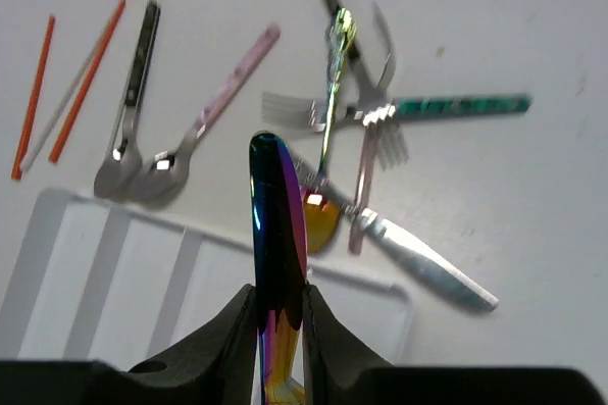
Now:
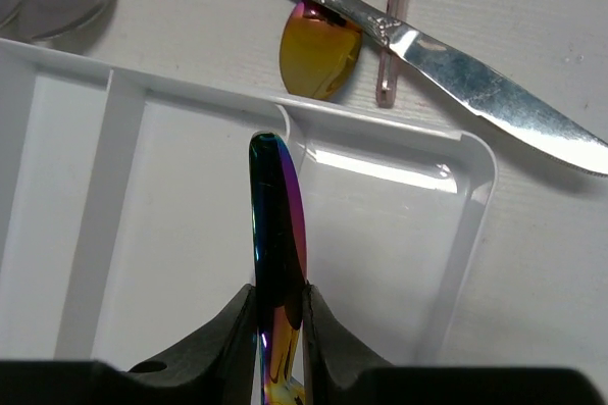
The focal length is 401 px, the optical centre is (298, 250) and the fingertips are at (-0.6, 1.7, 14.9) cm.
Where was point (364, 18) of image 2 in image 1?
[342, 202]
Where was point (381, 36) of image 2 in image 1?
[352, 212]
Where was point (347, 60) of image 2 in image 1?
[331, 228]
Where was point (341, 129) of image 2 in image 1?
[325, 270]
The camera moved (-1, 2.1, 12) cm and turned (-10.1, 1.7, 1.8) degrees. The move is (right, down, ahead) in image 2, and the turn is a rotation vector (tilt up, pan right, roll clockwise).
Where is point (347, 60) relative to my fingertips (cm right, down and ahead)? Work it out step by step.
Match in image 1: (331, 228)
Lens distortion: small
With the camera's turn undone = (331, 228) rotated by (10.1, -1.7, -1.8) degrees = (318, 155)
Disparity in y = 155 - 60 = 95 px
Pixels from centre = 155 - 250 = -95 px
Depth = (focal length * move down - pixels from centre * move ahead) / disparity = (401 * 2.1 - (-95) * 12) / 95 = (842.1 - (-1140)) / 95 = 1982.1 / 95 = 20.9 cm
Right of the camera ≈ 2.6 cm
Down from the camera ≈ -10.0 cm
Offset = (right, down, depth) - fingertips = (2.6, -10.0, 20.9) - (-0.6, 1.7, 14.9) = (3.2, -11.7, 6.0) cm
Between the fingers? no
